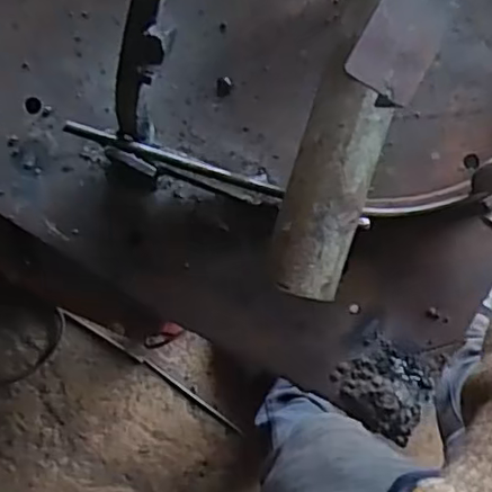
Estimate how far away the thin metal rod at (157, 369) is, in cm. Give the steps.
Endpoints: (61, 309), (241, 431)
Actual span ≈ 36.9 cm
Span in the image = √((241 - 61)² + (431 - 309)²) = 217 px
Focal length ≈ 690 px
Distance from the camera = focal length × actual span / span in the image = 690 × 36.9 / 217 = 117.3 cm
